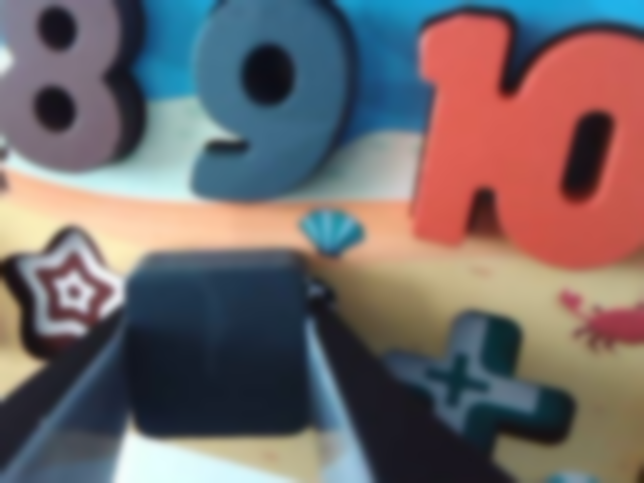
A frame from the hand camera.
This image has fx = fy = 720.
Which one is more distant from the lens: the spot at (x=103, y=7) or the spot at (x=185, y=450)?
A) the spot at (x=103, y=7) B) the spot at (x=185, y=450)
B
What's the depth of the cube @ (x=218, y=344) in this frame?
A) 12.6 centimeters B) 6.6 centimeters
A
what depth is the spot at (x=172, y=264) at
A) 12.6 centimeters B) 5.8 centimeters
A
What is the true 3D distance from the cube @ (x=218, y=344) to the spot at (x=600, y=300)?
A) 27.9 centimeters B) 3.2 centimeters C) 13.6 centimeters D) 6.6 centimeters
D
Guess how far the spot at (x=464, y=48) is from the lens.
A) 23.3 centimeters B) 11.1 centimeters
B
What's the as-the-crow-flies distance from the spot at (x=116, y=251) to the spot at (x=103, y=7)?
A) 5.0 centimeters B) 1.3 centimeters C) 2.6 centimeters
A
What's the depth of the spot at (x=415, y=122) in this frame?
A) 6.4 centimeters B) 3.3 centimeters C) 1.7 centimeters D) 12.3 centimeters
D
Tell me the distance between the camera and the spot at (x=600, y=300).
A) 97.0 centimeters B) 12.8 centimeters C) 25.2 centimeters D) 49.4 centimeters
B
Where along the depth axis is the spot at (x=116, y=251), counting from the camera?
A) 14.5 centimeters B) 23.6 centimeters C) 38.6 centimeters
A
